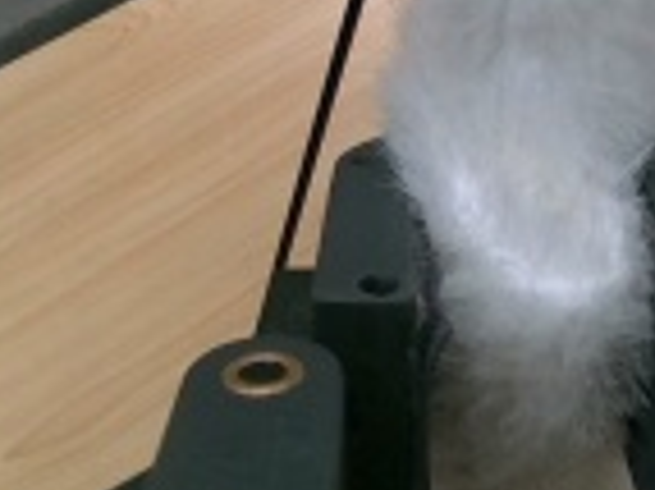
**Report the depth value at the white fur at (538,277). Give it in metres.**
0.09 m from the camera.

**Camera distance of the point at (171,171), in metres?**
I'd say 0.40 m.

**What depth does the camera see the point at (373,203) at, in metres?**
About 0.09 m.

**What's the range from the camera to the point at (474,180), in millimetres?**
Around 92 mm.

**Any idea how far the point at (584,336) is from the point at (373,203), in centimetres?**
~2 cm

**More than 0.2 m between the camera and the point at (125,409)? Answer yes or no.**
yes

